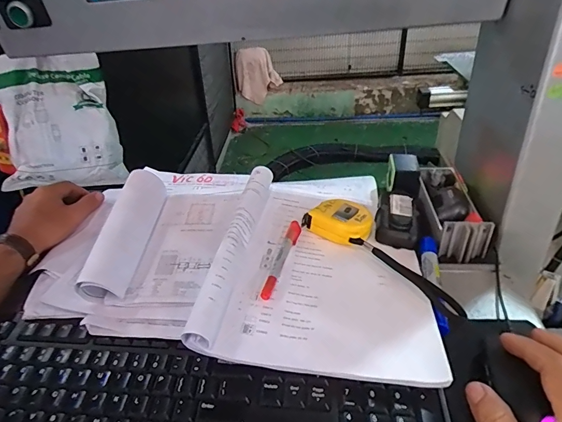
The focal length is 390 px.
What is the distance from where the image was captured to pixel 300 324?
356 millimetres

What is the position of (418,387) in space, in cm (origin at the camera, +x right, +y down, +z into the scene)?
(10.6, 13.8, 30.8)

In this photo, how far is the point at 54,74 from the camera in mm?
800

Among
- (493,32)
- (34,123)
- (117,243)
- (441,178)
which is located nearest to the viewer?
(117,243)

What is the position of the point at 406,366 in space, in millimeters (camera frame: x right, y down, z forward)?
(98, 122, 311)

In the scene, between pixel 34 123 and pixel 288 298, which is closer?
pixel 288 298

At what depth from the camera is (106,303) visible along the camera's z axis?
39.0cm

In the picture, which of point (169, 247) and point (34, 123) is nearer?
point (169, 247)

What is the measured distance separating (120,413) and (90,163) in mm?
605

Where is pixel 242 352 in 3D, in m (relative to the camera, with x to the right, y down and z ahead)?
(-0.033, 0.121, 0.328)

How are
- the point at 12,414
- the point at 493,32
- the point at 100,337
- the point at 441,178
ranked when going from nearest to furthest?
1. the point at 12,414
2. the point at 100,337
3. the point at 493,32
4. the point at 441,178

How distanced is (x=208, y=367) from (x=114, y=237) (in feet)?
0.66

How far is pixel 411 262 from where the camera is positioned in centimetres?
44.6

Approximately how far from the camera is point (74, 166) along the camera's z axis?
0.78 metres

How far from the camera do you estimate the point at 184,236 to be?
0.49 m

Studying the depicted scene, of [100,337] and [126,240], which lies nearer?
[100,337]

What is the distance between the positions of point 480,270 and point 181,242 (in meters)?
0.35

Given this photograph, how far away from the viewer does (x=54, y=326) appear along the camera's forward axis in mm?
384

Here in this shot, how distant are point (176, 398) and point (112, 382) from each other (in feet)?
0.20

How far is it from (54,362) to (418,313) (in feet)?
1.12

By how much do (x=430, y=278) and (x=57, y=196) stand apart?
19.68 inches

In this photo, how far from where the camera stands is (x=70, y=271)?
1.421ft

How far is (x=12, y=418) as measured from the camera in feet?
1.01
